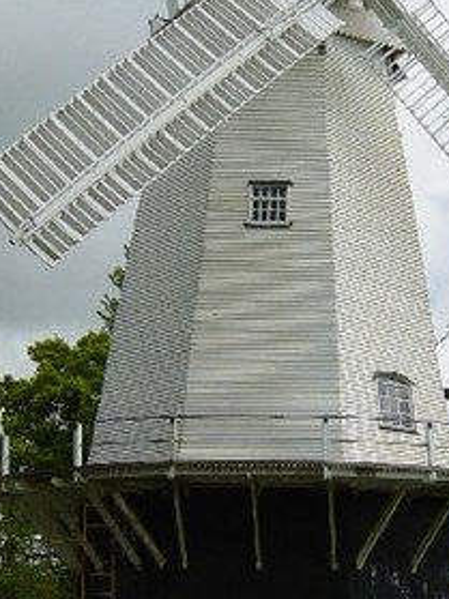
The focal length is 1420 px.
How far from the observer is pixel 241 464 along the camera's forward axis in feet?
54.6

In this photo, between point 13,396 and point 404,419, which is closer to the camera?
point 404,419

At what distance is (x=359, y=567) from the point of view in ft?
55.9

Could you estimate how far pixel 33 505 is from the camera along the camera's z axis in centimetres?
1934

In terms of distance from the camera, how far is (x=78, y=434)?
59.2 ft

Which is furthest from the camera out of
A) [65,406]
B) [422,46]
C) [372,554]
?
[65,406]

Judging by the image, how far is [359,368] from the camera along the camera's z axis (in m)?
17.7

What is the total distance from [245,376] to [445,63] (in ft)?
19.8

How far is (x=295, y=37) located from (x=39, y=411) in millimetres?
19127

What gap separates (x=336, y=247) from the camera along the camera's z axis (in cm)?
1828

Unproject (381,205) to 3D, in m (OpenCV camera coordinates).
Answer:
(2.17, -1.31, 19.48)

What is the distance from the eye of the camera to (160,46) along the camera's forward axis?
19007mm

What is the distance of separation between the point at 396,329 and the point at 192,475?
3.62 metres

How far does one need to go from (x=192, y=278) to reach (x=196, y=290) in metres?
0.26

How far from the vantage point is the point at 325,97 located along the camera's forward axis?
64.0ft

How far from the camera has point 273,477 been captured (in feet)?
55.0

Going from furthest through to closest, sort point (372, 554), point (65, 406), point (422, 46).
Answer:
point (65, 406) > point (422, 46) > point (372, 554)

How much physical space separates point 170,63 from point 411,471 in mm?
6294

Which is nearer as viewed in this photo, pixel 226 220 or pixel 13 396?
pixel 226 220

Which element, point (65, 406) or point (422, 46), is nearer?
point (422, 46)

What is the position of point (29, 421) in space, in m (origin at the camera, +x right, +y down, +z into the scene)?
(-4.92, 3.08, 36.23)

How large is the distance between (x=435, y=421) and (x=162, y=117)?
5264mm

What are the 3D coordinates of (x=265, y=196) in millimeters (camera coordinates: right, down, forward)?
(545, -1378, 18870)
